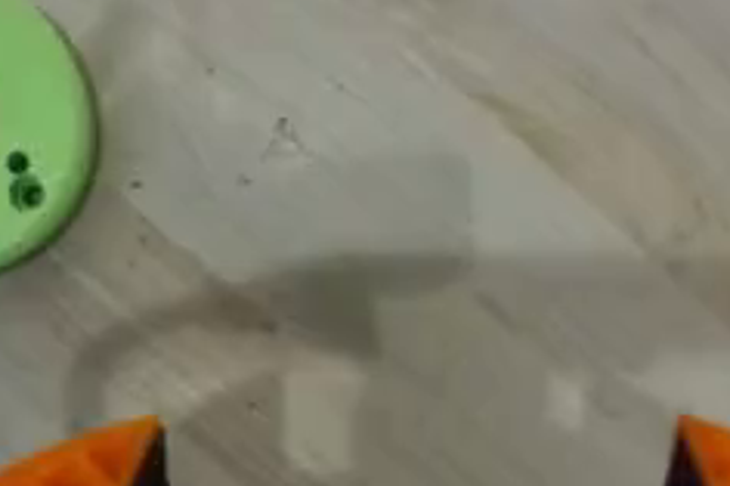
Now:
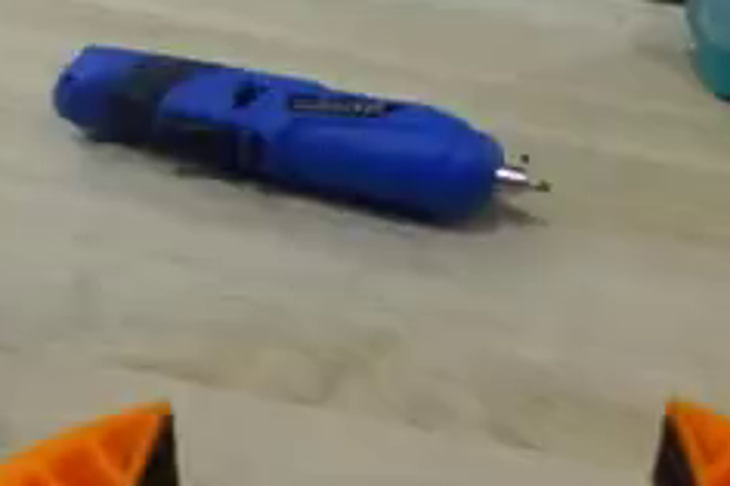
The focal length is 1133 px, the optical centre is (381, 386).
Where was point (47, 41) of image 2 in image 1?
out of view
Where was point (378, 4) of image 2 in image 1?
out of view
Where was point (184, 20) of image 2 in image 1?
out of view
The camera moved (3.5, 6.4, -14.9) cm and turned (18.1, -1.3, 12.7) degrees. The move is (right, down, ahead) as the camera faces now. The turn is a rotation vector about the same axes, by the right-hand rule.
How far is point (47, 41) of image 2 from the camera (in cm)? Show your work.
In image 1: out of view, so can't triangulate
Depth ≈ 45.6 cm
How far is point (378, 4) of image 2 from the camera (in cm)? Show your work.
In image 1: out of view, so can't triangulate
Depth ≈ 48.2 cm
